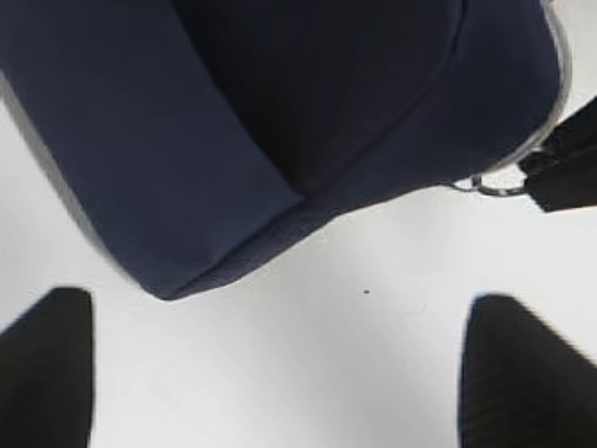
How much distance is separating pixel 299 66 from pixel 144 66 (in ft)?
0.207

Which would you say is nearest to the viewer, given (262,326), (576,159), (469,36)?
(469,36)

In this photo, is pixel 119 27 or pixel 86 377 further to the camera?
pixel 119 27

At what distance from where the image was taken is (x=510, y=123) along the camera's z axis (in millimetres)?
224

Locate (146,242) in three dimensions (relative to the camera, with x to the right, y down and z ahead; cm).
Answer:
(-5.6, 0.7, 32.5)

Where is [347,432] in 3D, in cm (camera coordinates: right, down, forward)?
(2.0, 8.7, 37.6)

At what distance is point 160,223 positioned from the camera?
0.312 meters

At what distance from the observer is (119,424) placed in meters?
0.345

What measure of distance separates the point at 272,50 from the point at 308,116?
0.021 meters

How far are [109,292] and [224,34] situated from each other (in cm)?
14.0

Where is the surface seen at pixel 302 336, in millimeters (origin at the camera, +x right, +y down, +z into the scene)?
(2, 48, 377)

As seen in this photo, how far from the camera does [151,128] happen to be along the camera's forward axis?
0.955ft

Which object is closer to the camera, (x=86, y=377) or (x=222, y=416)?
(x=86, y=377)

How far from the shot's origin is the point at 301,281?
15.02 inches

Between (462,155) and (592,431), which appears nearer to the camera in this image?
(592,431)

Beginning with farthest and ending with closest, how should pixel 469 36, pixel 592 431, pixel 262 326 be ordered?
1. pixel 262 326
2. pixel 469 36
3. pixel 592 431

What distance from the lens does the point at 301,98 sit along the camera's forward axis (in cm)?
24.6

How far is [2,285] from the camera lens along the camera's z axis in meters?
0.339

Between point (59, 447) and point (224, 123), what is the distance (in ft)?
0.551

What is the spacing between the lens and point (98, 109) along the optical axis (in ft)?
1.011

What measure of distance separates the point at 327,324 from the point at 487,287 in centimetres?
8.2

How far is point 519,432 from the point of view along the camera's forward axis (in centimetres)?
10.6
